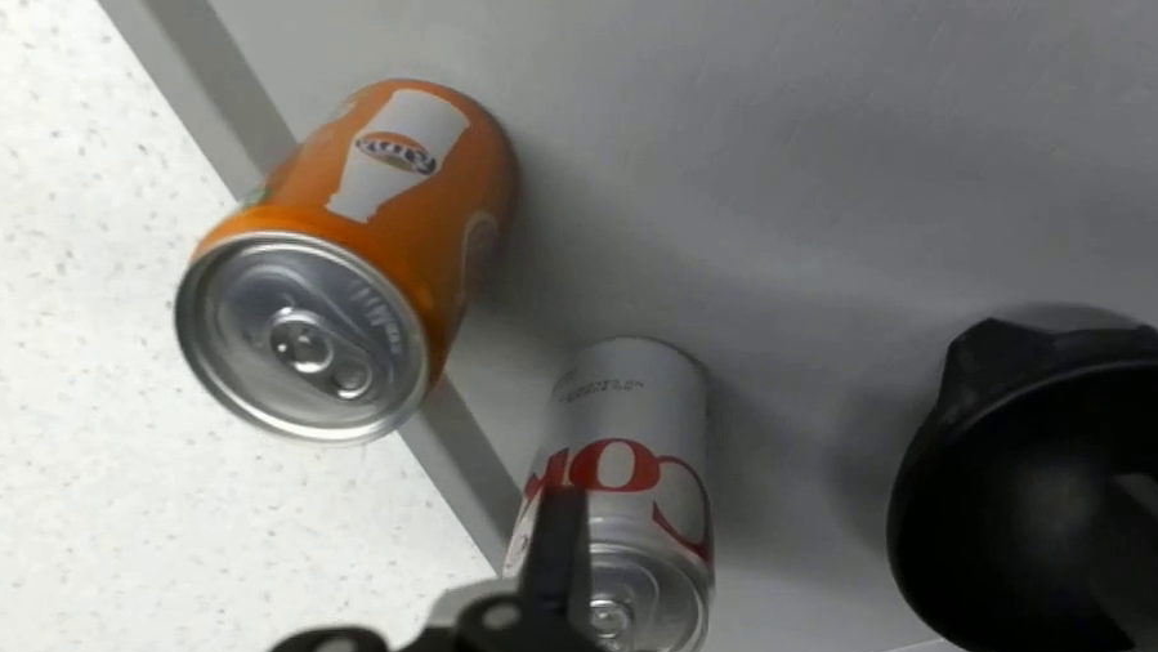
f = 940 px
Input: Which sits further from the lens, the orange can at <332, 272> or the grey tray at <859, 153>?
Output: The grey tray.
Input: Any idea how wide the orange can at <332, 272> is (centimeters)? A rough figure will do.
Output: 5 cm.
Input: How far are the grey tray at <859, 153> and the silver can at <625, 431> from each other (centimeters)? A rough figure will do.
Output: 11 cm.
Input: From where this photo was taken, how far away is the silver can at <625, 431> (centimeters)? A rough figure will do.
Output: 27 cm.
